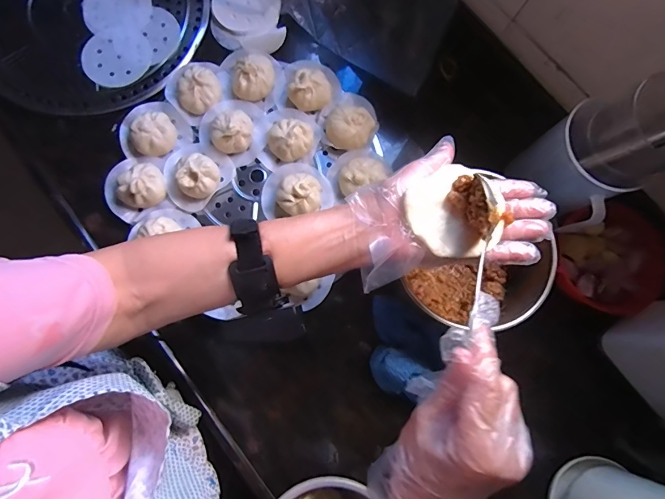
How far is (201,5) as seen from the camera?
0.574 m

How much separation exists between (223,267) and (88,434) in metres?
0.138

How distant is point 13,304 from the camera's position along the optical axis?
0.636 feet

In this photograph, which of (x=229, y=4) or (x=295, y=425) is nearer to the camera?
(x=295, y=425)

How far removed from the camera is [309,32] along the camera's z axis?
58.0 centimetres

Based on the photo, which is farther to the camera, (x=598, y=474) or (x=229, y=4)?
(x=229, y=4)

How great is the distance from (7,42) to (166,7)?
0.322 meters

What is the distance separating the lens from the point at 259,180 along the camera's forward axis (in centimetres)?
52.7

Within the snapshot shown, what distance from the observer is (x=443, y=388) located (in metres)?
0.260

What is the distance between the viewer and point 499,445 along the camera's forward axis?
228 mm

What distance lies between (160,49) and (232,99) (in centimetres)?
13.9

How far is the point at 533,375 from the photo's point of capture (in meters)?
0.521

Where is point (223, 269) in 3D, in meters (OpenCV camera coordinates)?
(-0.087, 0.016, 0.297)

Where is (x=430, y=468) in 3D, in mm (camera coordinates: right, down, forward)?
(61, 138, 244)

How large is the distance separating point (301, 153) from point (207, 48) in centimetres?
23.2

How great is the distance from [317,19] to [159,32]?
240 millimetres

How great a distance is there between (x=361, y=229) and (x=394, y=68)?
374 millimetres

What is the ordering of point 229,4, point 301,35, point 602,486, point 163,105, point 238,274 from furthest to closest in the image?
point 301,35 > point 229,4 > point 163,105 > point 602,486 > point 238,274

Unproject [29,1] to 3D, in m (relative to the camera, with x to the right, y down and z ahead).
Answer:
(-0.468, -0.381, 0.554)

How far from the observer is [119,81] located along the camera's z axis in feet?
1.768

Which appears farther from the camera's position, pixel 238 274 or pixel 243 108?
pixel 243 108

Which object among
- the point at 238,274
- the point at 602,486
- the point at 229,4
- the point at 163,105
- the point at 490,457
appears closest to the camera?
the point at 490,457

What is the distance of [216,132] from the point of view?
499 millimetres
